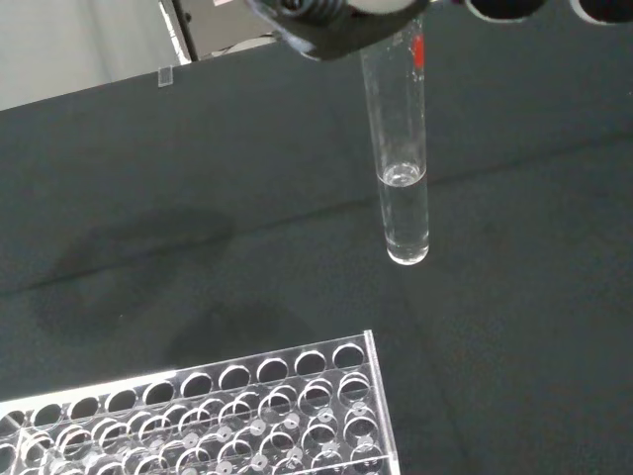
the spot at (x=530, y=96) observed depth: 64.5 centimeters
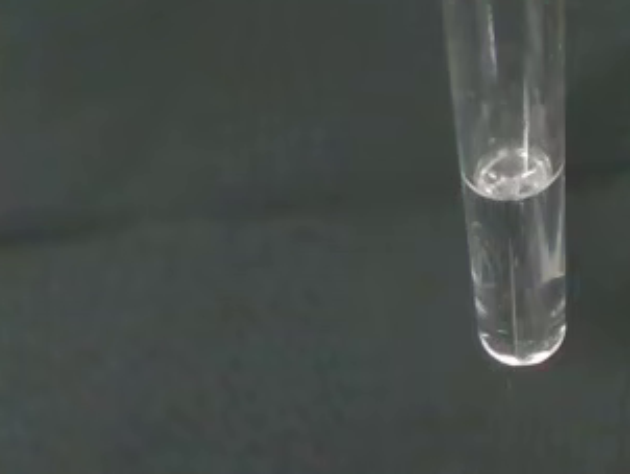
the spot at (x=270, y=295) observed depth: 44.5 centimeters
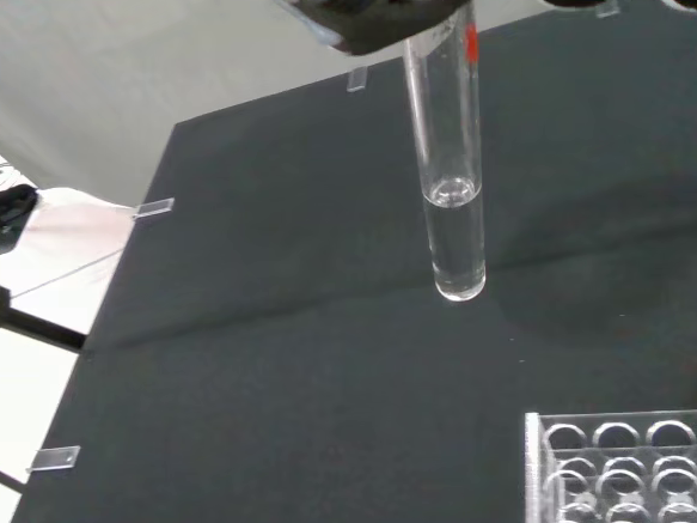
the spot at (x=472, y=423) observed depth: 46.6 centimeters
